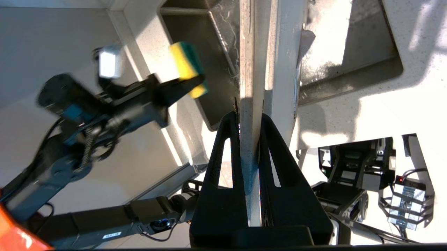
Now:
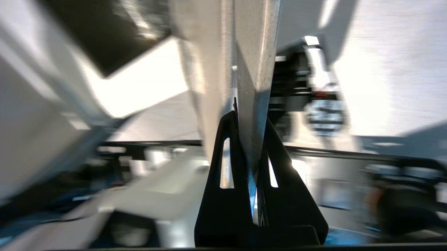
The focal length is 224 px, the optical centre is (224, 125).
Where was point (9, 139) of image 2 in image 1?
[133, 158]
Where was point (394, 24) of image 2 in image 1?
out of view
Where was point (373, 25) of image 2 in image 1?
out of view
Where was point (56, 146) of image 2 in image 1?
[158, 171]
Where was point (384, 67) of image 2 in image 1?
out of view
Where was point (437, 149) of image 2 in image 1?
out of view
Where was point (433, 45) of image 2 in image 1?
out of view
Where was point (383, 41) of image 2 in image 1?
out of view
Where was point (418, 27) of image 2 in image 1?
out of view
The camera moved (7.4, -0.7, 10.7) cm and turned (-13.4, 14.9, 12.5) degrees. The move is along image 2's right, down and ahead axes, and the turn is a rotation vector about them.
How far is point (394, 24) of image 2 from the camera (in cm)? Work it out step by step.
Match in image 1: out of view, so can't triangulate
Estimated depth ≈ 29.6 cm
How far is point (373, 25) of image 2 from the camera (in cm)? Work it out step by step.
Match in image 1: out of view, so can't triangulate
Estimated depth ≈ 30.5 cm
